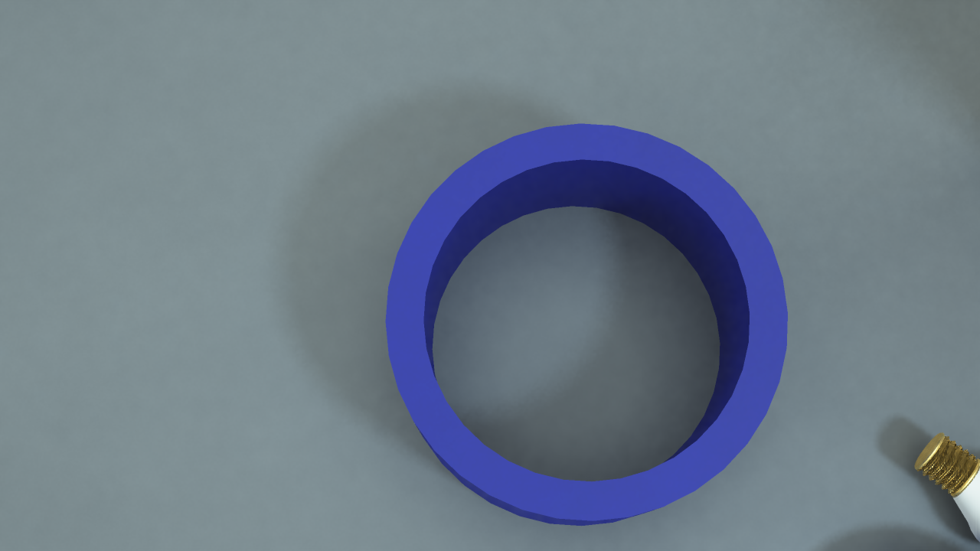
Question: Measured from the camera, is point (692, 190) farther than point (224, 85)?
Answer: no

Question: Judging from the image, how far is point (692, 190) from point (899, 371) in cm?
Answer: 8.5

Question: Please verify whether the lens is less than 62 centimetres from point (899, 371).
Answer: yes

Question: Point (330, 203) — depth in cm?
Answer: 40.7

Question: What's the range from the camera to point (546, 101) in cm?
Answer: 41.2

